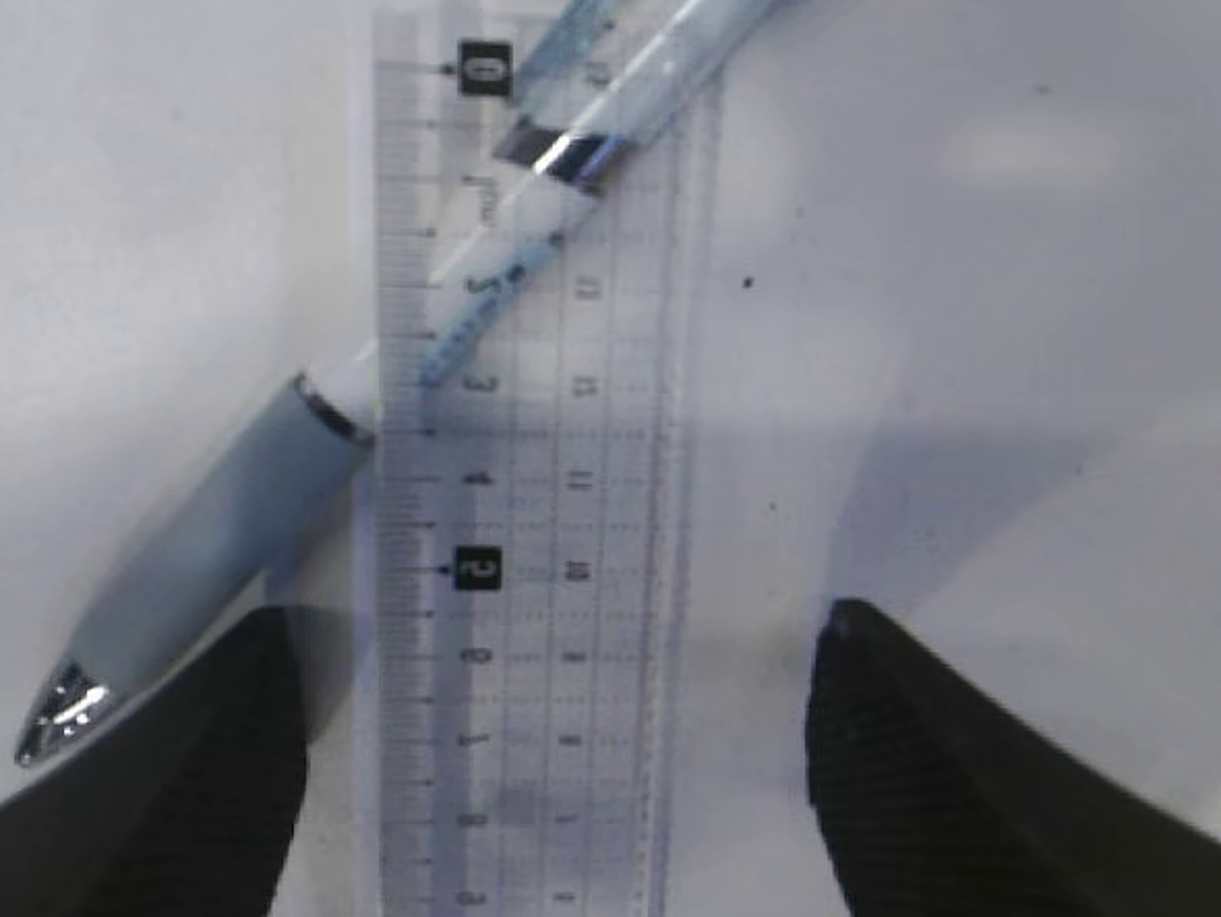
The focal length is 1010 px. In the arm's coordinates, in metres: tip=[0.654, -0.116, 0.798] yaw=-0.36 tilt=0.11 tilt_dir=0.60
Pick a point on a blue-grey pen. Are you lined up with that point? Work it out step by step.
Blue-grey pen: pixel (679, 15)
Where the gripper would land: (553, 633)
Offset right in the image ≈ 0.013 m
Offset up in the image ≈ 0.069 m
Image right, in the arm's axes = (cos(yaw), sin(yaw)) = (cos(-0.36), sin(-0.36)) = (0.936, -0.352)
Image up, in the arm's axes = (-sin(yaw), cos(yaw)) = (0.352, 0.936)
Move = offset right · image right + offset up · image up = 0.013 · (0.936, -0.352) + 0.069 · (0.352, 0.936) = (0.036, 0.060) m
Target = tip + move = (0.654, -0.116) + (0.036, 0.060) = (0.690, -0.056) m
Distance to move = √(0.036² + 0.060²) = 0.070 m
Lined up (within 0.02 m)? 0.070 ≥ 0.02, so no
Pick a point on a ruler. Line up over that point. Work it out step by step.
Ruler: pixel (532, 475)
Where the gripper would land: (553, 633)
Offset right in the image ≈ -0.002 m
Offset up in the image ≈ 0.023 m
Image right, in the arm's axes = (cos(yaw), sin(yaw)) = (cos(-0.36), sin(-0.36)) = (0.936, -0.352)
Image up, in the arm's axes = (-sin(yaw), cos(yaw)) = (0.352, 0.936)
Move = offset right · image right + offset up · image up = -0.002 · (0.936, -0.352) + 0.023 · (0.352, 0.936) = (0.006, 0.022) m
Target = tip + move = (0.654, -0.116) + (0.006, 0.022) = (0.660, -0.094) m
Distance to move = √(0.006² + 0.022²) = 0.023 m
Lined up already (within 0.02 m)? 0.023 ≥ 0.02, so no
